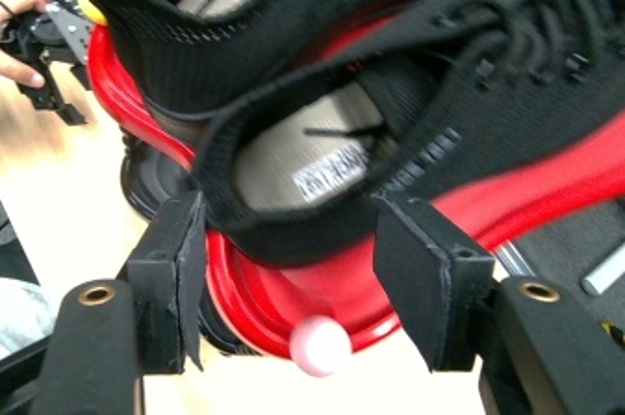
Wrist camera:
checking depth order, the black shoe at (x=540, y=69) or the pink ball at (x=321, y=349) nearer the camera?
The black shoe.
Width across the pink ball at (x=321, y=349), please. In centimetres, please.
3.0 cm.
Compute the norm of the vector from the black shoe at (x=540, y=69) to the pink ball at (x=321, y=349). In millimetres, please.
167 mm.
